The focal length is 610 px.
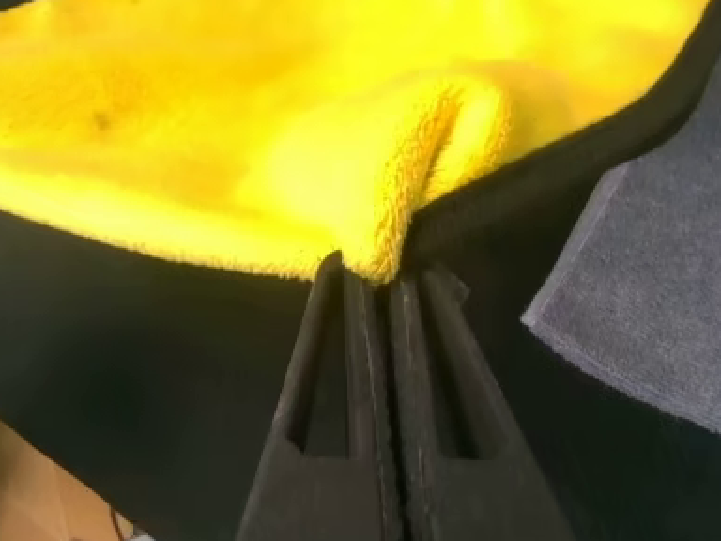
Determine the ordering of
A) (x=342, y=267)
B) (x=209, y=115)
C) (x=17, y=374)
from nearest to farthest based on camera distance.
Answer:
(x=342, y=267) → (x=209, y=115) → (x=17, y=374)

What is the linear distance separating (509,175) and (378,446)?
0.242 ft

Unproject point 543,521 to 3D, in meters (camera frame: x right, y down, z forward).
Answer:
(0.023, 0.032, 0.077)

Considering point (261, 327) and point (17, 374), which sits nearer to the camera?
point (261, 327)

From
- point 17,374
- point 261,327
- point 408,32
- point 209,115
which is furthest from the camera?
point 17,374

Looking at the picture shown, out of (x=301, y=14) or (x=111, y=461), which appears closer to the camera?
(x=301, y=14)

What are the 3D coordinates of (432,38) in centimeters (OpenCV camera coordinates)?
(2.9, -9.4, 25.2)

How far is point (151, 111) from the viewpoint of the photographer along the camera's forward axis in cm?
21.8

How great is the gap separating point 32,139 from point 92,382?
192 millimetres

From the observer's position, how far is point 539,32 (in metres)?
0.23

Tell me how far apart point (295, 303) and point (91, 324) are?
0.454 feet

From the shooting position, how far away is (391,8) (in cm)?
26.2

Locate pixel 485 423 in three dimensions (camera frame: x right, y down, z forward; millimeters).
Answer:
(18, 22, 89)

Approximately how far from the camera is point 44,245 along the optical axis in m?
0.38

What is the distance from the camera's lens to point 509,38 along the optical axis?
0.23m

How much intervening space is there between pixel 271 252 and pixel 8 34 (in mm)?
156

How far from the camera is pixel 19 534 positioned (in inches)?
49.72

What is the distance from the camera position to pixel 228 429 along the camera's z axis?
313mm

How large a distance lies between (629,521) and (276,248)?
0.614 ft

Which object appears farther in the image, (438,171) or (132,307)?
(132,307)

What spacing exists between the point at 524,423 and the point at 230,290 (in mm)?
162

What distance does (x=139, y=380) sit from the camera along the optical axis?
0.34 m

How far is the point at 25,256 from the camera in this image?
0.38 metres
